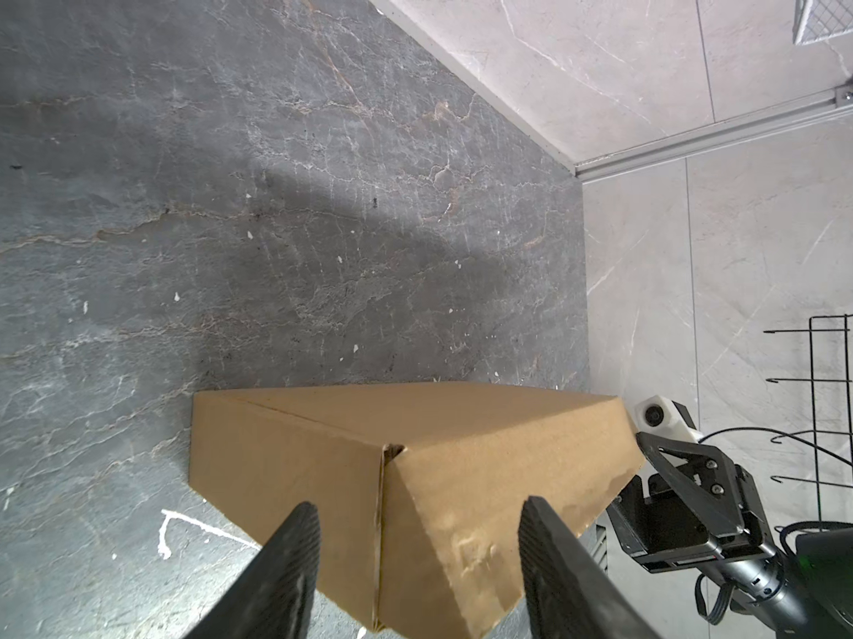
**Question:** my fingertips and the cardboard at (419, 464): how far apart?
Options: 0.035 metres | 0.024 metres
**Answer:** 0.024 metres

